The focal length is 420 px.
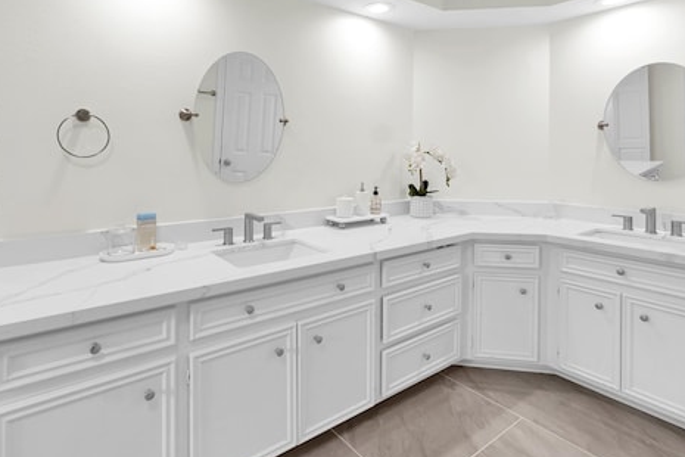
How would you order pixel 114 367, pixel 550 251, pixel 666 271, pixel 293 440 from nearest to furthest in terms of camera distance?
pixel 114 367 < pixel 293 440 < pixel 666 271 < pixel 550 251

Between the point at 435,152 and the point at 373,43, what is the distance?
83 cm

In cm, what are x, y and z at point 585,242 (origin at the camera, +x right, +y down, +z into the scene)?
(123, 6, 223)

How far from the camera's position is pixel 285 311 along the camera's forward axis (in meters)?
1.63

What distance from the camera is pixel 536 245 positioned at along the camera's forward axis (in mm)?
2426

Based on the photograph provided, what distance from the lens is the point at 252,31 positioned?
2141mm

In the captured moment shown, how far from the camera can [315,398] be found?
1773 millimetres

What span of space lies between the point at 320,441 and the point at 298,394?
38 cm

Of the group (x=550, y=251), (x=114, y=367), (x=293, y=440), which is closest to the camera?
(x=114, y=367)

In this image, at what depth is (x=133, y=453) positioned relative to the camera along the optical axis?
130 cm

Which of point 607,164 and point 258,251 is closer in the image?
point 258,251

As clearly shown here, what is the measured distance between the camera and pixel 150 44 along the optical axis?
182cm

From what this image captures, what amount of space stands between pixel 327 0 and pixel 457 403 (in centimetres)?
231

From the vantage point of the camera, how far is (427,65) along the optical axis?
301cm

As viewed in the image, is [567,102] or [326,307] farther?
[567,102]

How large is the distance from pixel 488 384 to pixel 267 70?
6.91 feet

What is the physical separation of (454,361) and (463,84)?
185 centimetres

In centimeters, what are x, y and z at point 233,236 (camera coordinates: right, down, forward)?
(-55, 4, 210)

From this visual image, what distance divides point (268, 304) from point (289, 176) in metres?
0.99

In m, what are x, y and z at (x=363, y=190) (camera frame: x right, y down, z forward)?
(0.12, -0.24, 2.69)

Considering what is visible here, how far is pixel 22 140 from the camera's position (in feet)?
5.13

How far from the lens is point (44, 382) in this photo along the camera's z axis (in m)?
1.12
